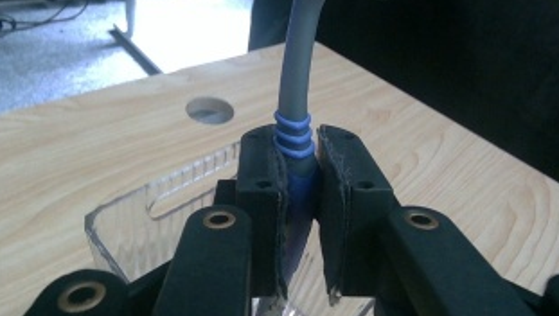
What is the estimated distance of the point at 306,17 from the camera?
0.280 feet

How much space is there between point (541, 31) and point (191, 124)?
1.074 m

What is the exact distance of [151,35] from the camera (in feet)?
5.728

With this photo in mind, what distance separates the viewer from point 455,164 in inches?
16.50

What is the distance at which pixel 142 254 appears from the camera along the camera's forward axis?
0.568ft

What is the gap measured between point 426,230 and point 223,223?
0.122 feet

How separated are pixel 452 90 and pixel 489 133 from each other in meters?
0.174

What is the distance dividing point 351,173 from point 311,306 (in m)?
0.180

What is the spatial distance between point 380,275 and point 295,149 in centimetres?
3.5

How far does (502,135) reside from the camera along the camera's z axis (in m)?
1.190

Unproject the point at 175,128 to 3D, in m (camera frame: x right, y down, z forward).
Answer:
(-0.101, -0.029, 0.372)

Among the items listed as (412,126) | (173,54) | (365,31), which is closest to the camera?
(412,126)

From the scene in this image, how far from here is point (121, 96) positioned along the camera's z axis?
1.289ft

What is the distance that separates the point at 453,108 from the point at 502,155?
2.907ft

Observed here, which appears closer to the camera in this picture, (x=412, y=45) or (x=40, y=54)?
(x=412, y=45)

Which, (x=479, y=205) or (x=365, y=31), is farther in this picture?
(x=365, y=31)

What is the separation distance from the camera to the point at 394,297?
74 millimetres

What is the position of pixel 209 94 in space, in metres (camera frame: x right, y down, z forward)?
(-0.078, -0.071, 0.428)

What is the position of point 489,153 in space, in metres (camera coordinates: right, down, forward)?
(0.237, -0.005, 0.450)

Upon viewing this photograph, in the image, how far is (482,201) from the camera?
38.1 cm

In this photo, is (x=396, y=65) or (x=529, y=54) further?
(x=396, y=65)

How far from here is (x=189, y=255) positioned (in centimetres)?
6.4

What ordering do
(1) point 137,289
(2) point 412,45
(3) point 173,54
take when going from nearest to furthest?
(1) point 137,289 < (2) point 412,45 < (3) point 173,54
